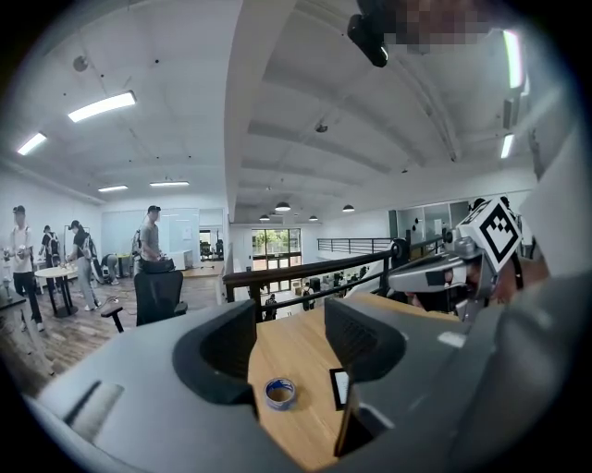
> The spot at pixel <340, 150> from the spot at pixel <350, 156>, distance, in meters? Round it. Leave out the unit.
0.49
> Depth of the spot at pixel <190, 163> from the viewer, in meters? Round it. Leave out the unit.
3.63
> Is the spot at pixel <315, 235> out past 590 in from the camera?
no
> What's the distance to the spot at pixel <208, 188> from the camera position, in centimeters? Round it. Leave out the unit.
471
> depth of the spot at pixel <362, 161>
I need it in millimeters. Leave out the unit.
4283
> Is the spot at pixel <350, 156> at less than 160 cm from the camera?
no
